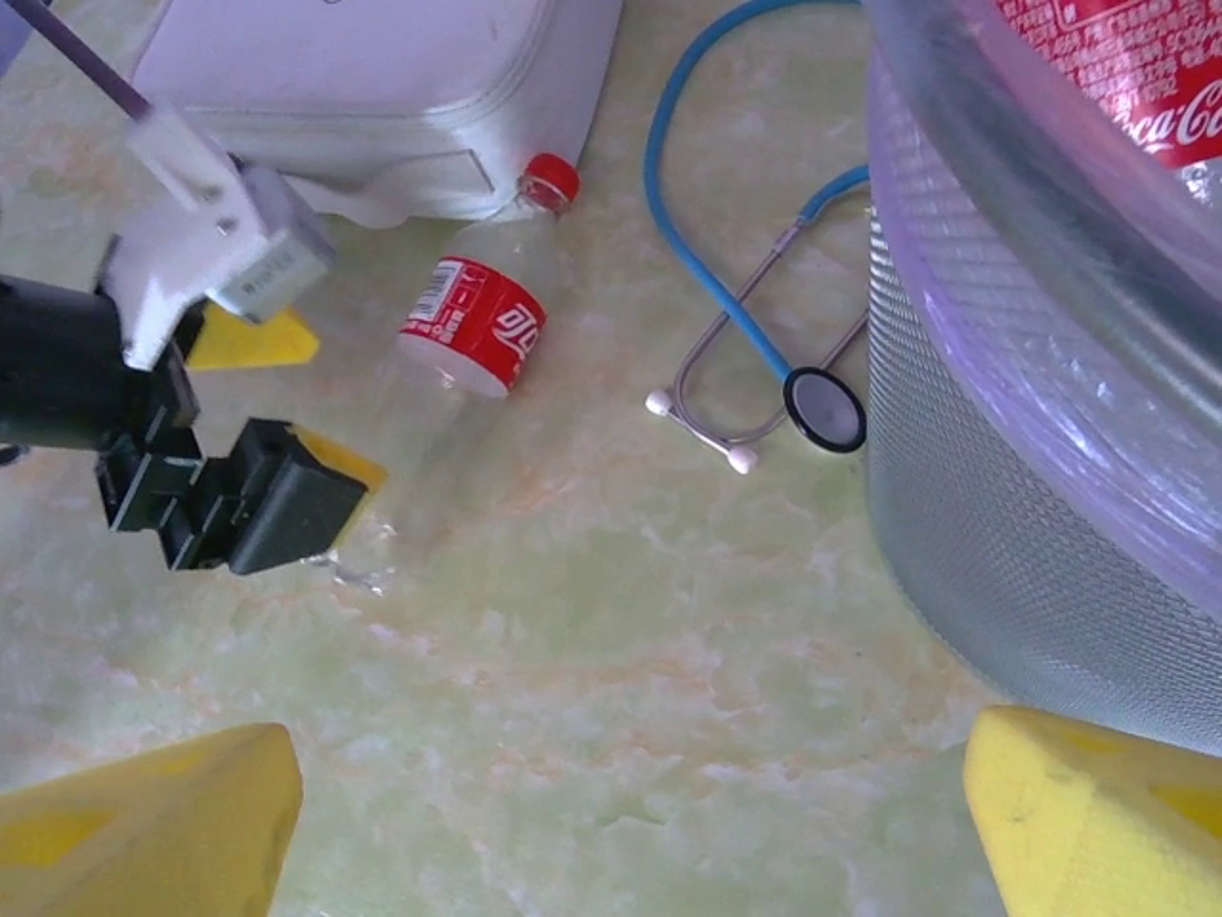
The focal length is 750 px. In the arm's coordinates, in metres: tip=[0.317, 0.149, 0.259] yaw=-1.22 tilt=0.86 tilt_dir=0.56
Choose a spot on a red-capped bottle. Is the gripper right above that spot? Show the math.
Red-capped bottle: at (472, 325)
Spot straight below the gripper: (764, 763)
Offset right in the picture ~ -0.115 m
Offset up in the picture ~ 0.197 m
Picture right, in the arm's axes = (cos(yaw), sin(yaw)) = (cos(-1.22), sin(-1.22)) = (0.344, -0.939)
Picture up, in the arm's axes = (-sin(yaw), cos(yaw)) = (0.939, 0.344)
Move = offset right * picture right + offset up * picture up = -0.115 * (0.344, -0.939) + 0.197 * (0.939, 0.344) = (0.145, 0.176) m
Goal = tip + move = (0.317, 0.149) + (0.145, 0.176) = (0.462, 0.325) m
Length of the move = sqrt(0.145**2 + 0.176**2) = 0.228 m
Lined up (within 0.02 m)? 0.228 >= 0.02, so no
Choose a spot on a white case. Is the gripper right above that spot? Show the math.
White case: at (401, 109)
Spot straight below the gripper: (764, 763)
Offset right in the picture ~ -0.142 m
Offset up in the picture ~ 0.300 m
Picture right, in the arm's axes = (cos(yaw), sin(yaw)) = (cos(-1.22), sin(-1.22)) = (0.344, -0.939)
Picture up, in the arm's axes = (-sin(yaw), cos(yaw)) = (0.939, 0.344)
Move = offset right * picture right + offset up * picture up = -0.142 * (0.344, -0.939) + 0.300 * (0.939, 0.344) = (0.233, 0.237) m
Goal = tip + move = (0.317, 0.149) + (0.233, 0.237) = (0.550, 0.386) m
Length of the move = sqrt(0.233**2 + 0.237**2) = 0.332 m
Lined up (within 0.02 m)? 0.332 >= 0.02, so no
